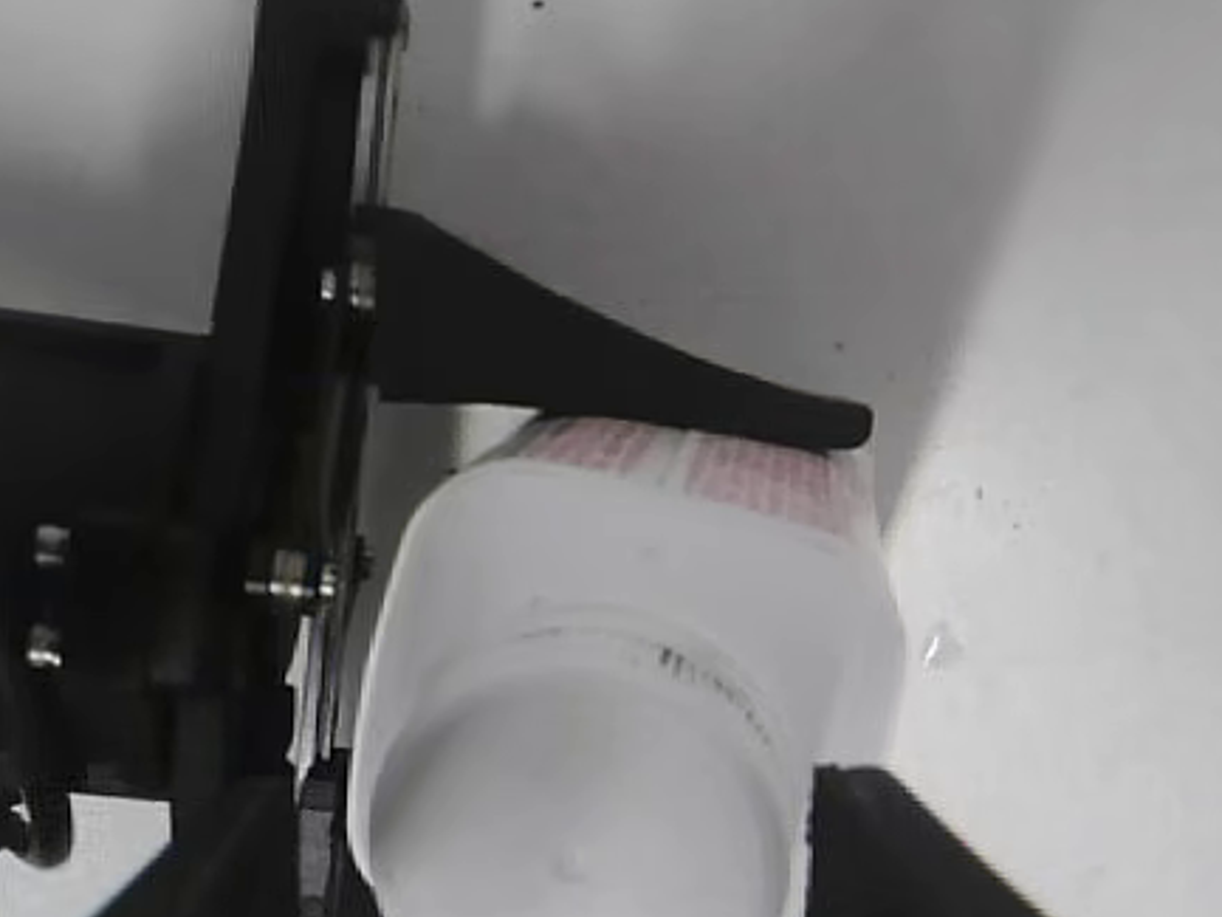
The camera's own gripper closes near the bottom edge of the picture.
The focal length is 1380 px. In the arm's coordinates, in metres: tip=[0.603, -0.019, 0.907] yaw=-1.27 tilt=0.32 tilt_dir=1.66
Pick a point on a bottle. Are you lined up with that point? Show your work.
Bottle: at (639, 622)
Where the gripper would land: (562, 861)
Gap right in the picture: about 0.002 m
Gap up in the picture: about 0.016 m
Picture right, in the arm's axes = (cos(yaw), sin(yaw)) = (cos(-1.27), sin(-1.27)) = (0.296, -0.955)
Picture up, in the arm's axes = (-sin(yaw), cos(yaw)) = (0.955, 0.296)
Move = gap right * picture right + gap up * picture up = 0.002 * (0.296, -0.955) + 0.016 * (0.955, 0.296) = (0.016, 0.003) m
Target = tip + move = (0.603, -0.019) + (0.016, 0.003) = (0.619, -0.016) m
Distance to move = sqrt(0.016^2 + 0.003^2) = 0.016 m
Lined up (within 0.02 m)? 0.016 < 0.02, so yes
